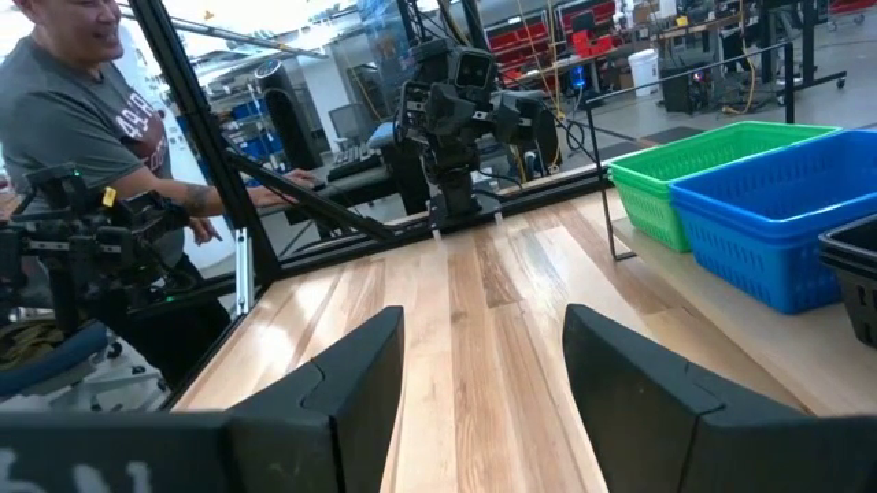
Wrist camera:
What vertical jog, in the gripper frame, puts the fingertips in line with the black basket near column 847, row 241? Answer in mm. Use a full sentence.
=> The up/down offset of the black basket near column 847, row 241 from the tool axis, in the gripper's frame, is 28 mm down.
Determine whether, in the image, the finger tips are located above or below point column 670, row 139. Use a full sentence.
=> In the image, the finger tips are below point column 670, row 139.
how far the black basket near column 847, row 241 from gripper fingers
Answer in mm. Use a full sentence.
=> Measured from the fingertips, the black basket near column 847, row 241 is 261 mm away.
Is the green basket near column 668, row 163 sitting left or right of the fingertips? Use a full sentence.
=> Measured against the claw, the green basket near column 668, row 163 lies right.
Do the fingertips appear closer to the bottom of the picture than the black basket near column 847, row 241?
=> Yes.
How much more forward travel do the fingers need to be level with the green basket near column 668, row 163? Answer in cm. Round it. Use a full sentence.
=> Looking down the gripper's axis, the fingertips are behind the green basket near column 668, row 163 by 37 cm.
